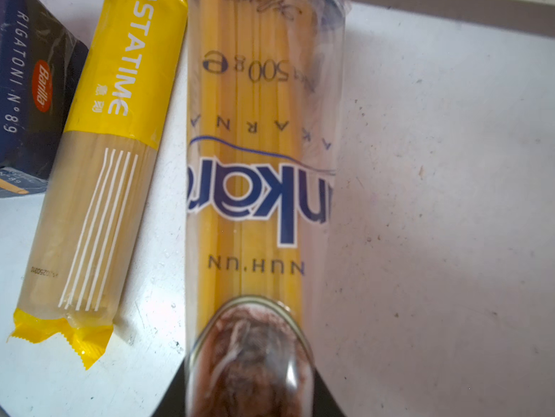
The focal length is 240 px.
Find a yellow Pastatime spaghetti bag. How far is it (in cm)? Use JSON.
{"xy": [100, 179], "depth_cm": 17.5}
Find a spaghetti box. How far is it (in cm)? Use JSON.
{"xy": [0, 60], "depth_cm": 16.5}
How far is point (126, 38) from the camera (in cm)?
19.7
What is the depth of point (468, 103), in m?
0.159
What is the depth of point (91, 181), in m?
0.176
